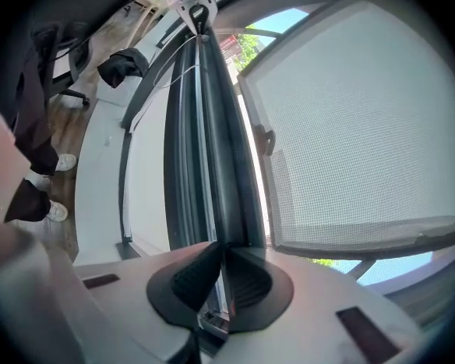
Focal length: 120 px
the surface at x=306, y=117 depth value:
11.7 inches
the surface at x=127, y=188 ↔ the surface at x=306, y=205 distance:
38.3 inches
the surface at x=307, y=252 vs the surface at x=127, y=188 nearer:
the surface at x=307, y=252
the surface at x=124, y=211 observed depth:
25.2 inches
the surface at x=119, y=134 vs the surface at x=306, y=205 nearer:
the surface at x=306, y=205
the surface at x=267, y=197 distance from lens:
15.0 inches
